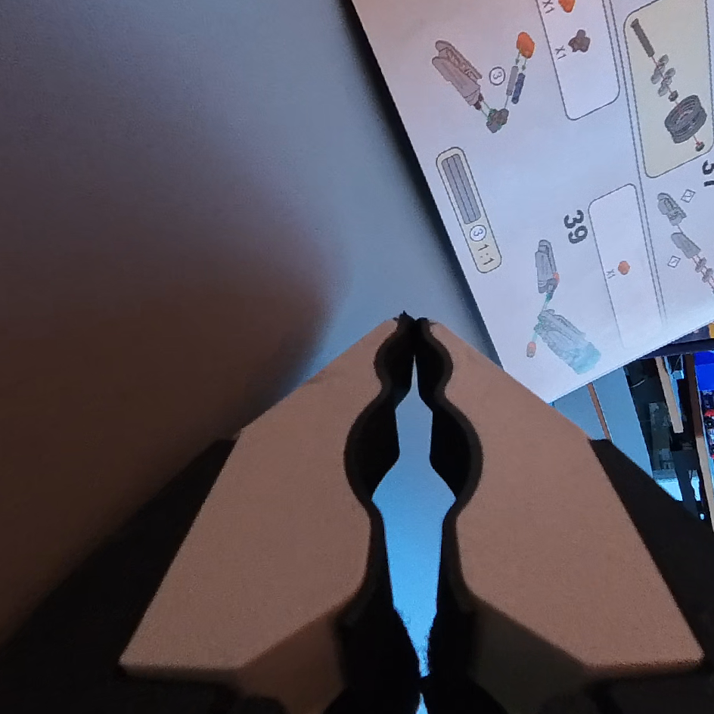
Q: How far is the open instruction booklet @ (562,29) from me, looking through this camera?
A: The camera is 7.1 in from the open instruction booklet @ (562,29).
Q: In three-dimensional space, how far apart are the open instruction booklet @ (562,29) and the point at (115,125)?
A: Best guess: 5.5 in.
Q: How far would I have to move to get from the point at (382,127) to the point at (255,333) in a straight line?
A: I get 3.9 in.
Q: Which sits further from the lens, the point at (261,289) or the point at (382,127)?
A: Farther: the point at (382,127)
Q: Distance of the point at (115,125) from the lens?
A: Somewhere near 4.1 in.
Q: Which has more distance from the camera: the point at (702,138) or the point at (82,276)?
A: The point at (702,138) is deeper.
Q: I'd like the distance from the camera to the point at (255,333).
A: Roughly 4.9 in from the viewpoint.
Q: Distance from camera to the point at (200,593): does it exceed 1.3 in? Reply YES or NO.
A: YES
